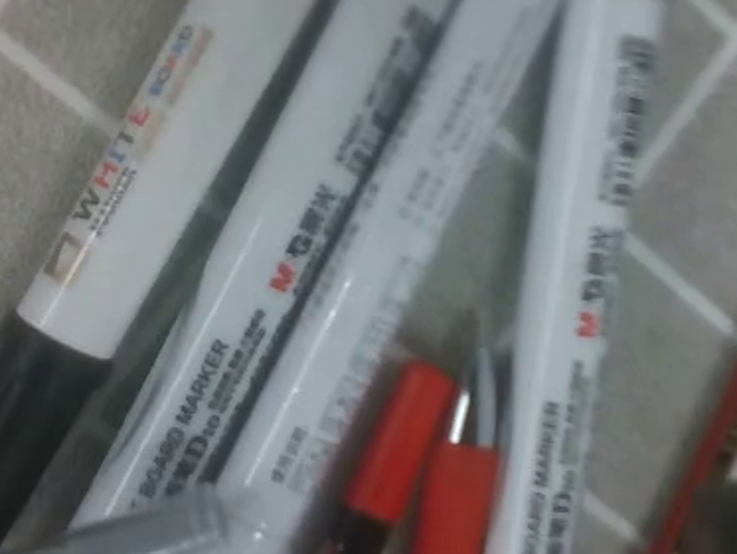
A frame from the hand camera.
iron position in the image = no iron visible
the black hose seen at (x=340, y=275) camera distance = can't see any black hose
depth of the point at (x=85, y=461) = 19.8 centimeters
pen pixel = (x=568, y=279)
